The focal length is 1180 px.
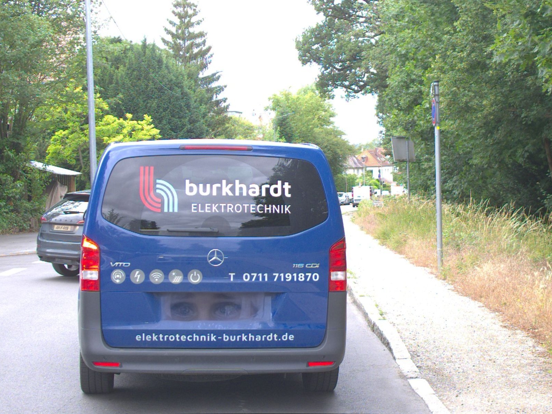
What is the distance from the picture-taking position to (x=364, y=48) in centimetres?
7368

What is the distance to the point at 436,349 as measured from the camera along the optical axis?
1074 cm

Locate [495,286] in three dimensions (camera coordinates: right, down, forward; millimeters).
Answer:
(2672, 965, 14437)

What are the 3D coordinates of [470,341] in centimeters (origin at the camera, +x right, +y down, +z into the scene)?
(182, 125, 1107)

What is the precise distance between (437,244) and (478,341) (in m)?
9.31

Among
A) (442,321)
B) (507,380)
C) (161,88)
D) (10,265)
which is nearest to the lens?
(507,380)

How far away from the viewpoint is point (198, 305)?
25.0 feet

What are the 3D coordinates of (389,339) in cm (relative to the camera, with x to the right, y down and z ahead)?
(111, 129, 1158)

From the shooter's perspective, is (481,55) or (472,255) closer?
(472,255)

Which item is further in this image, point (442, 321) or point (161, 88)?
point (161, 88)

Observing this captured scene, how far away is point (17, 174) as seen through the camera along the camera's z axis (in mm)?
33414

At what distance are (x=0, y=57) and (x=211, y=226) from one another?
23.6 m

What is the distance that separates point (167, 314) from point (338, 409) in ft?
4.49

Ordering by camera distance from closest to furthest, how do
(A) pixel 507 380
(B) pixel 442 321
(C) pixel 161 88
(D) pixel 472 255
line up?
(A) pixel 507 380 → (B) pixel 442 321 → (D) pixel 472 255 → (C) pixel 161 88

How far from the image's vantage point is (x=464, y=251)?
18.3 metres

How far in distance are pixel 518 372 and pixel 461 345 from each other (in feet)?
4.05

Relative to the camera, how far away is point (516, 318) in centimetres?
1245

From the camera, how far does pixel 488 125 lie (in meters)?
24.0

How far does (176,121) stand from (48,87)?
81.1 ft

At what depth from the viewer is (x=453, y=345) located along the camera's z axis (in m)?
10.9

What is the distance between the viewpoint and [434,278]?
57.5 feet

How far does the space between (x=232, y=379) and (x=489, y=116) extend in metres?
15.8
